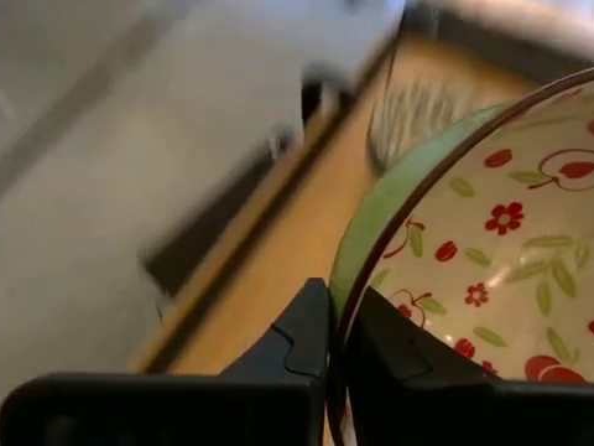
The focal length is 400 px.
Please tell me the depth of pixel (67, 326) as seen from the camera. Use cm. Around 122.9 cm.
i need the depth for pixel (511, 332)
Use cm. Around 14.5 cm.
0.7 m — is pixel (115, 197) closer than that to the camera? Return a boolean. False
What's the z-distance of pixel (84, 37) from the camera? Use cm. Around 190.1 cm.
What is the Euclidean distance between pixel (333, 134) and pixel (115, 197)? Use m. Around 1.170 m.
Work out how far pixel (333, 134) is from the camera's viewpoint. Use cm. Around 54.2 cm.
